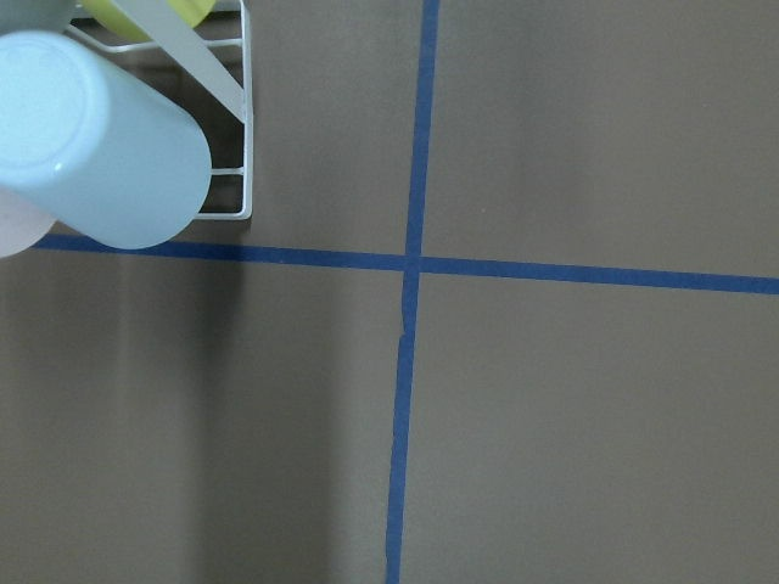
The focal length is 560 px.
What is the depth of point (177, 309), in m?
0.35
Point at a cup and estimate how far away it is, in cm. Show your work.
Location: (99, 151)
Edge pixels: (46, 211), (129, 74)
Apparent size = √((129 - 46)² + (211 - 74)²) = 160 px
Physical size ≈ 6.1 cm
Depth = focal length · physical size / apparent size = 560 · 6.1 / 160 = 21.4 cm
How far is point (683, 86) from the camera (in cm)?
34.1
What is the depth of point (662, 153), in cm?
34.1
